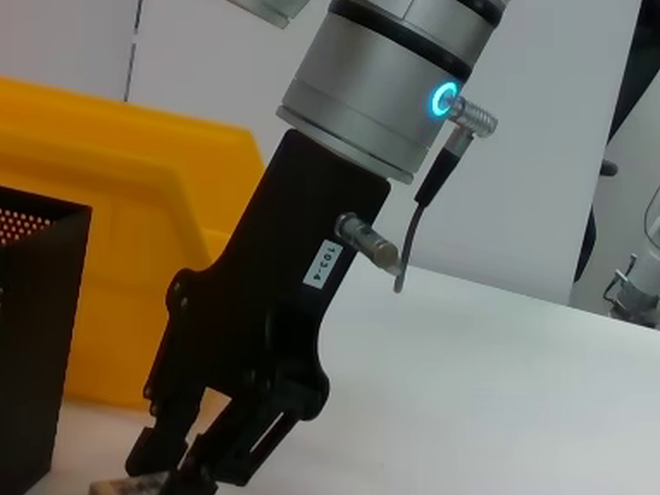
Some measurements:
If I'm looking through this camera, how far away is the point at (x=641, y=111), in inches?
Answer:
Roughly 93.6in.
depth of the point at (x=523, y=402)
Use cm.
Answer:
Its depth is about 59.0cm.
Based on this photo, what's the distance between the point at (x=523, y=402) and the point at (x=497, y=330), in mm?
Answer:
Around 121mm.
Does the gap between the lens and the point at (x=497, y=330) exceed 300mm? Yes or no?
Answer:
Yes.
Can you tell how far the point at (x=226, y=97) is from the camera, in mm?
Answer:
Maybe 868mm.
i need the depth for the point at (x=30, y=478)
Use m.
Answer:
Approximately 0.407m.
